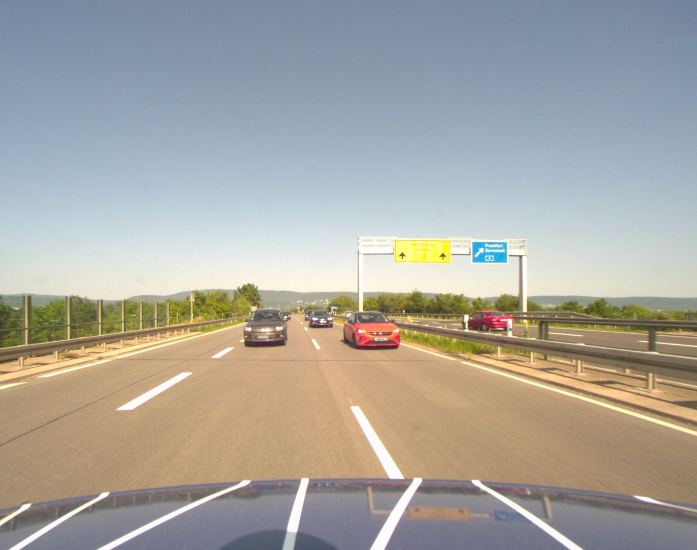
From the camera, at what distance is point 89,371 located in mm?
8612

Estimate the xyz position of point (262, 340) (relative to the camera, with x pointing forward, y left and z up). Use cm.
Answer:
(1327, 360, -270)

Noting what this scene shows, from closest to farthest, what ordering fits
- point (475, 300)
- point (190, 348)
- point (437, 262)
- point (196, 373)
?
point (196, 373) → point (190, 348) → point (437, 262) → point (475, 300)

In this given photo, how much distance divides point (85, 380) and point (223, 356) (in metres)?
4.48

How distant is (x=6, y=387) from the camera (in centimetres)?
657

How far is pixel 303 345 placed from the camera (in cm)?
1485

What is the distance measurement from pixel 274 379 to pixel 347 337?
22.6 feet

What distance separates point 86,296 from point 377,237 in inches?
1374

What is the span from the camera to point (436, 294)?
5990 cm

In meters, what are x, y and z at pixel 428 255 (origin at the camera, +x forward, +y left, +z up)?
(31.62, -6.95, 1.63)

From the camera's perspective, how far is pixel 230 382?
7.30 meters

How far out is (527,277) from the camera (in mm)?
33468

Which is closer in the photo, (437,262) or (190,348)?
(190,348)

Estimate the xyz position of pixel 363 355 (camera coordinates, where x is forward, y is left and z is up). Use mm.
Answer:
(11488, -480, -2817)

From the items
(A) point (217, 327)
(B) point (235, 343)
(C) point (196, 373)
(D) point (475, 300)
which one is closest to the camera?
(C) point (196, 373)

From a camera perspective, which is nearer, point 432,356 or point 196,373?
point 196,373

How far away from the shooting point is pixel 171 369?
8868mm

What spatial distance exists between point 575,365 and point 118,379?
1010cm

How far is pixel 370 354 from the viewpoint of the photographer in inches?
470

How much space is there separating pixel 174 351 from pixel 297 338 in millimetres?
7079

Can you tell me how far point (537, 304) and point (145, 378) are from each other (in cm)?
3823

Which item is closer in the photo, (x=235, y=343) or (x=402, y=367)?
(x=402, y=367)

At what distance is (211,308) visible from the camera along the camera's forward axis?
36.4 meters
